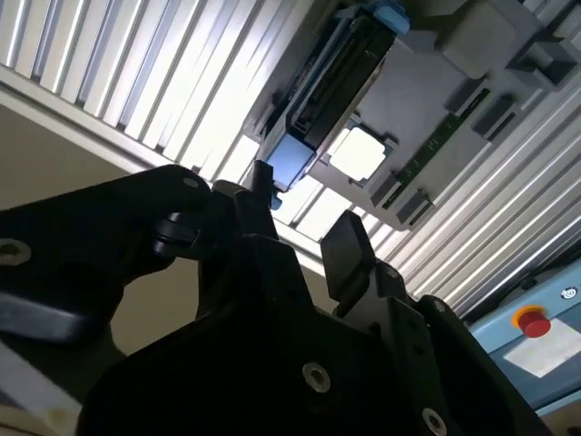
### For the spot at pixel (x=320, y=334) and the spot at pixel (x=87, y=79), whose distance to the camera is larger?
the spot at pixel (x=87, y=79)

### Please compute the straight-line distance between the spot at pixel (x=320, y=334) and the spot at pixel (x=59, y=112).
37cm

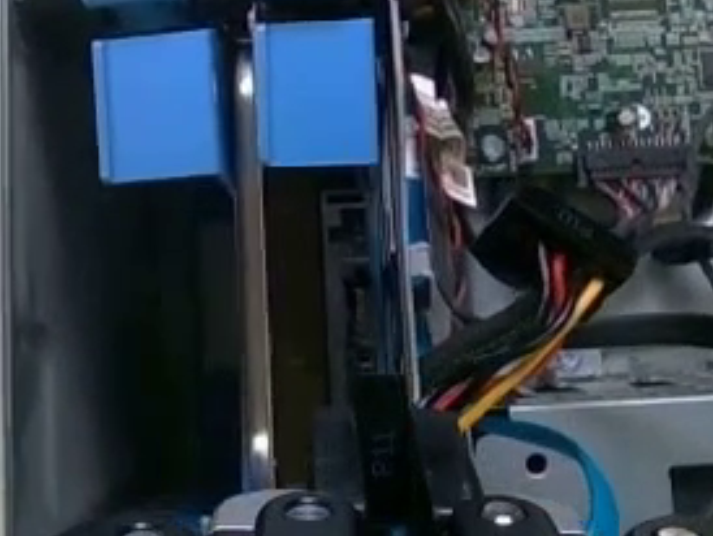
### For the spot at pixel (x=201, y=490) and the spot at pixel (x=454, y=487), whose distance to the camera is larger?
the spot at pixel (x=201, y=490)

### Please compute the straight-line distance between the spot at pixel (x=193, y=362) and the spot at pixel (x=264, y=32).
16cm

